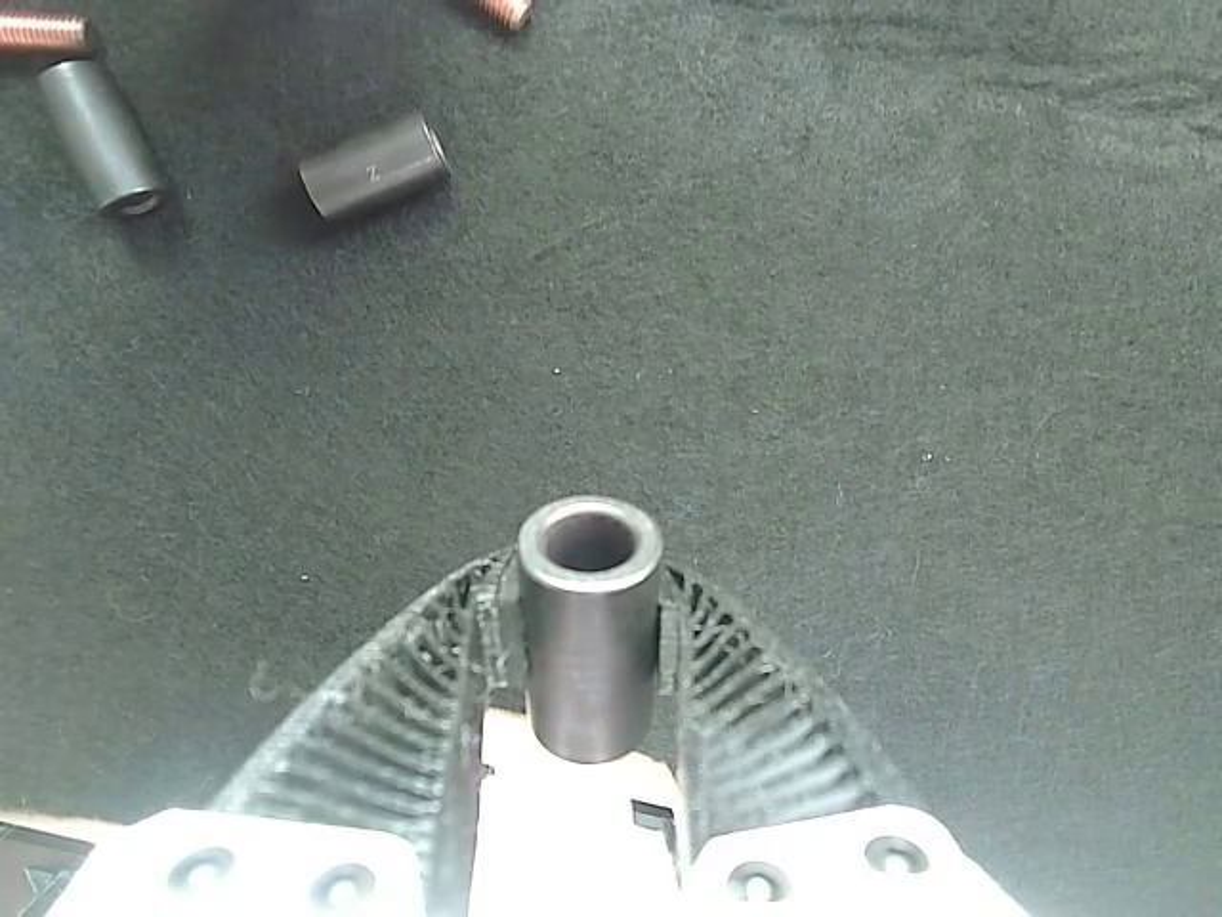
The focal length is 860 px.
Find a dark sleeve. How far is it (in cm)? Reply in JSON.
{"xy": [590, 658], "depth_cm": 11.8}
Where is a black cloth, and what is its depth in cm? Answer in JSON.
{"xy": [915, 346], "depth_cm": 24.7}
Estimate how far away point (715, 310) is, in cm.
24.3
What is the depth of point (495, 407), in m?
0.24
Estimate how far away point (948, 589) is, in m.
0.25
